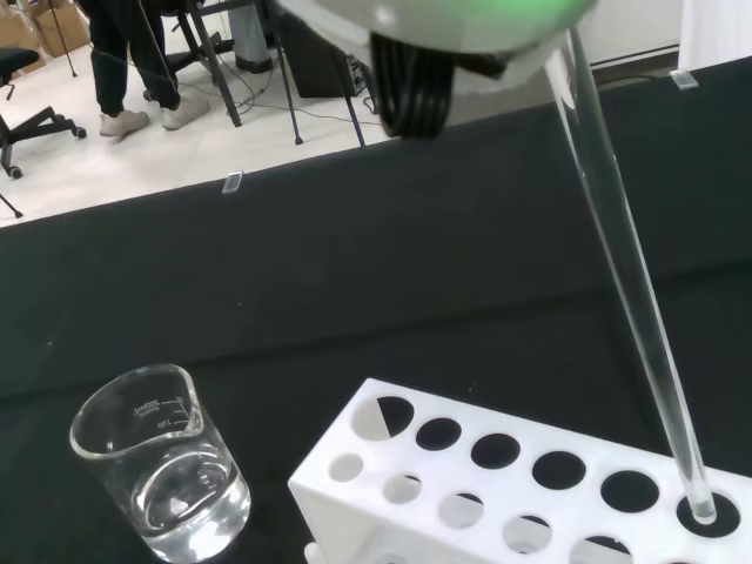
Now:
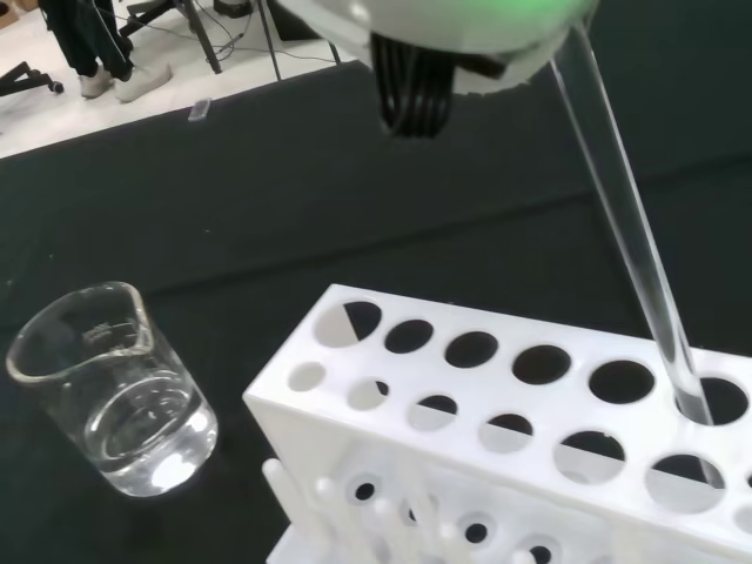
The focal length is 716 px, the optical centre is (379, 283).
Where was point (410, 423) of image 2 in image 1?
[441, 519]
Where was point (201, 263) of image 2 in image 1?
[234, 336]
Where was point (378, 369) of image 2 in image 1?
[411, 464]
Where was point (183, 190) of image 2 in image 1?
[218, 262]
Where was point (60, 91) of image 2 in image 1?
[83, 136]
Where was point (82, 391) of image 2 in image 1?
[133, 465]
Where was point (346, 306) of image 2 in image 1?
[379, 400]
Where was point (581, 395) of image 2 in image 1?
[594, 502]
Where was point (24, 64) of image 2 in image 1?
[49, 108]
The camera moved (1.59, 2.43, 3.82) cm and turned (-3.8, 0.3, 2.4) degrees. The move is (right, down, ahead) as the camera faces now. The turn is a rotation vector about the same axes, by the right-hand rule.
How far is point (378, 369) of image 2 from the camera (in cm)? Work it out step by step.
Match in image 1: (411, 464)
Lens distortion: small
Corrected for the turn = (411, 464) rotated by (3.8, -0.3, -2.4) degrees = (413, 413)
Parallax in y = 413 - 369 = 44 px
Pixels from centre = 413 - 283 = 130 px
Depth = (focal length * move down - pixels from centre * move ahead) / parallax = (716 * 2.43 - 130 * 3.82) / 44 = (1739.88 - 496.6) / 44 = 1243.28 / 44 = 28.3 cm
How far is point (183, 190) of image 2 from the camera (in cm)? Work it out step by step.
Match in image 1: (218, 262)
Lens distortion: small
Corrected for the turn = (218, 262) rotated by (3.8, -0.3, -2.4) degrees = (212, 221)
Parallax in y = 221 - 190 = 31 px
Pixels from centre = 221 - 283 = -62 px
Depth = (focal length * move down - pixels from centre * move ahead) / parallax = (716 * 2.43 - (-62) * 3.82) / 31 = (1739.88 - (-236.84)) / 31 = 1976.72 / 31 = 63.8 cm
